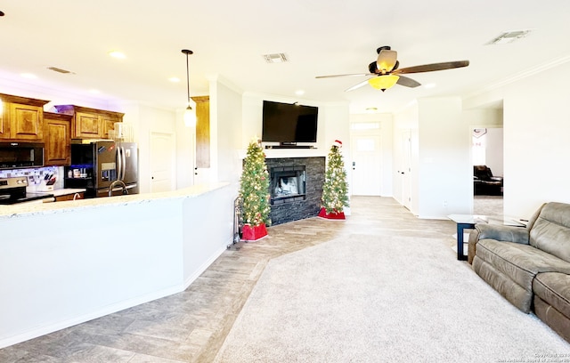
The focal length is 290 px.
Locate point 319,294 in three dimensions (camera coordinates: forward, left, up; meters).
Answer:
(2.92, -0.35, -1.16)

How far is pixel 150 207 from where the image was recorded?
2.79 m

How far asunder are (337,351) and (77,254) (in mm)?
2255

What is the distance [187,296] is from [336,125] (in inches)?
200

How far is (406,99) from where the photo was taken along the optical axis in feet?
20.9

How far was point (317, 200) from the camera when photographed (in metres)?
6.65

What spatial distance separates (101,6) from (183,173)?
528cm

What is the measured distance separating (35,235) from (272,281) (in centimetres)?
219

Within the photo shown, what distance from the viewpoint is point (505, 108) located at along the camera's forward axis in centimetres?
478

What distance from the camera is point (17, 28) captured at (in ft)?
8.97

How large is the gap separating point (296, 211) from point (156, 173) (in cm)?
347

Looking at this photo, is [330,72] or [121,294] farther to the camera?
[330,72]

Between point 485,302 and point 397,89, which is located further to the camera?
point 397,89

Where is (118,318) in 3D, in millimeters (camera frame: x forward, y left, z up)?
(2496, 1457, -1201)

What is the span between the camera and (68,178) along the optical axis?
17.3 ft

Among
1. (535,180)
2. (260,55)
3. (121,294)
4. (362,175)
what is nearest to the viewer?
(121,294)

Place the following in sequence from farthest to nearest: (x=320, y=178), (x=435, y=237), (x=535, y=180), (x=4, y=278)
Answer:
(x=320, y=178) > (x=435, y=237) > (x=535, y=180) > (x=4, y=278)

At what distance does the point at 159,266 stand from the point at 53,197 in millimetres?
2919

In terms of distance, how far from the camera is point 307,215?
6.47 meters

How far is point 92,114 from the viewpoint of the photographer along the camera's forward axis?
5.45m

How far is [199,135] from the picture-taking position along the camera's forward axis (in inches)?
185

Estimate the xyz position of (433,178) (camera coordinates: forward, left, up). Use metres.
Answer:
(6.20, -3.22, 0.07)

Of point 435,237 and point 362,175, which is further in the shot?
point 362,175
